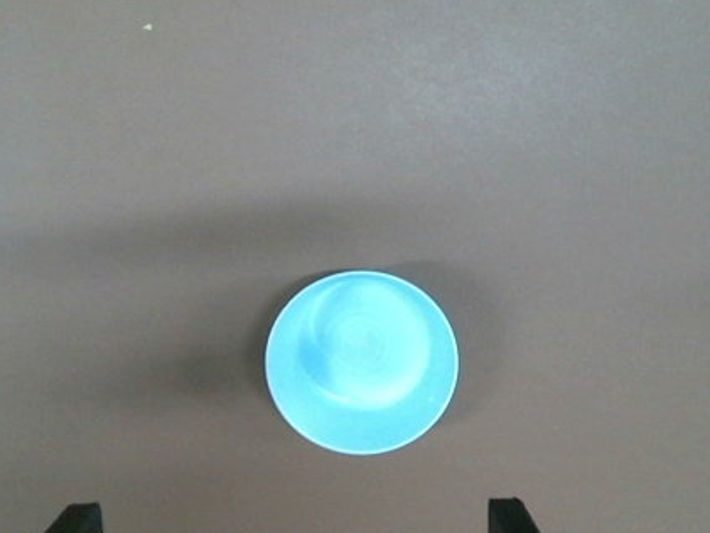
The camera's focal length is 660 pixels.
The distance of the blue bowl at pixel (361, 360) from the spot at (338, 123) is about 15.9 cm.
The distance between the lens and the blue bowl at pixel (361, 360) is 45.0 cm.
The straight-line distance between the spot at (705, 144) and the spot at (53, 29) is 42.3 cm.
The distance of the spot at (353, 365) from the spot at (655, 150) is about 24.2 cm.
